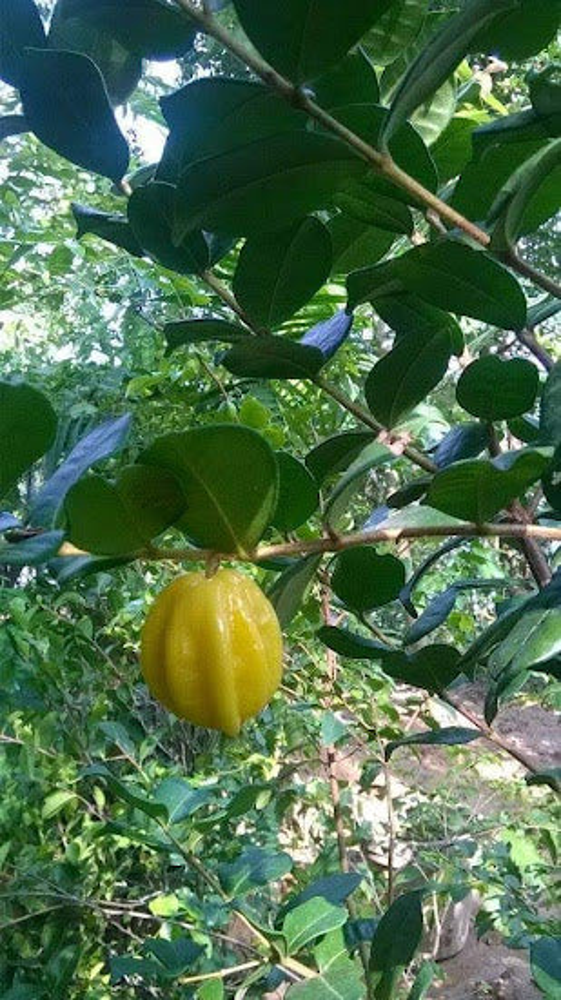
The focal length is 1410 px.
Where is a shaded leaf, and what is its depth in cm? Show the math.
Location: (220, 483)
Edges: (186, 431), (258, 539)
Size in the image = √((258 - 186)² + (539 - 431)²) = 130 px
Actual size ≈ 3.5 cm
Depth = focal length × actual size / size in the image = 1410 × 3.5 / 130 = 38.0 cm
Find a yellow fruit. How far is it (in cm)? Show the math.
Location: (213, 650)
Edges: (204, 574), (224, 732)
Size in the image = √((224 - 204)² + (732 - 574)²) = 159 px
Actual size ≈ 4.6 cm
Depth = focal length × actual size / size in the image = 1410 × 4.6 / 159 = 40.8 cm
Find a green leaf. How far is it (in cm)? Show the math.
Location: (264, 184)
Edges: (177, 211), (356, 156)
Size in the image = √((356 - 177)² + (211 - 156)²) = 187 px
Actual size ≈ 5.0 cm
Depth = focal length × actual size / size in the image = 1410 × 5.0 / 187 = 37.7 cm
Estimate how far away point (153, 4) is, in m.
0.38
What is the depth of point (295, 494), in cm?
42.0
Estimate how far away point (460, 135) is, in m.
0.48
